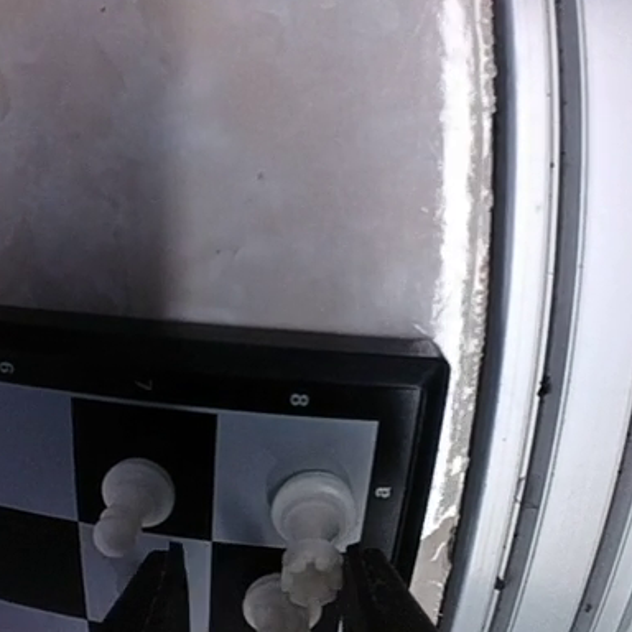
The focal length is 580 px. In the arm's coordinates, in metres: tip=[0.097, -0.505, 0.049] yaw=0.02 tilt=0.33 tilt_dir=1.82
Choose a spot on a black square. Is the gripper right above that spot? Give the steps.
Black square: at (27, 552)
Spot straight below the gripper: (269, 518)
Error right in the picture ≈ -0.060 m
Error up in the picture ≈ -0.018 m
Picture right, in the arm's axes = (cos(yaw), sin(yaw)) = (cos(0.02), sin(0.02)) = (1.000, 0.020)
Picture up, in the arm's axes = (-sin(yaw), cos(yaw)) = (-0.020, 1.000)
Move = error right × picture right + error up × picture up = -0.060 × (1.000, 0.020) + (-0.018) × (-0.020, 1.000) = (-0.060, -0.019) m
New position = tip + move = (0.097, -0.505) + (-0.060, -0.019) = (0.037, -0.524) m
Distance to move = √((-0.060)² + (-0.019)²) = 0.063 m
Lined up (within 0.02 m)? 0.063 ≥ 0.02, so no
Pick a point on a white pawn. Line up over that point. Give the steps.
White pawn: at (135, 486)
Spot straight below the gripper: (269, 518)
Error right in the picture ≈ -0.027 m
Error up in the picture ≈ 0.008 m
Picture right, in the arm's axes = (cos(yaw), sin(yaw)) = (cos(0.02), sin(0.02)) = (1.000, 0.020)
Picture up, in the arm's axes = (-sin(yaw), cos(yaw)) = (-0.020, 1.000)
Move = error right × picture right + error up × picture up = -0.027 × (1.000, 0.020) + 0.008 × (-0.020, 1.000) = (-0.027, 0.007) m
New position = tip + move = (0.097, -0.505) + (-0.027, 0.007) = (0.070, -0.498) m
Distance to move = √((-0.027)² + 0.007²) = 0.028 m
Lined up already (within 0.02 m)? 0.028 ≥ 0.02, so no
